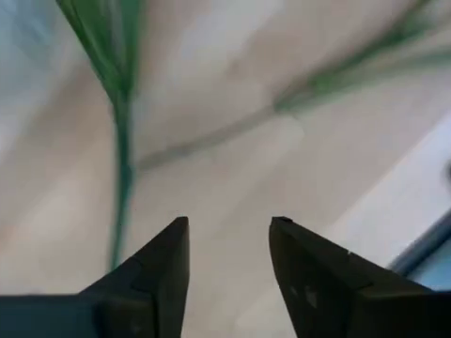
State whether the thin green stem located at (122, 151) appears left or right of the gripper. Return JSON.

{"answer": "left"}

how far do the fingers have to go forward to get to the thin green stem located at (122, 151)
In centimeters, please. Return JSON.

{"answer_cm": 3.6}

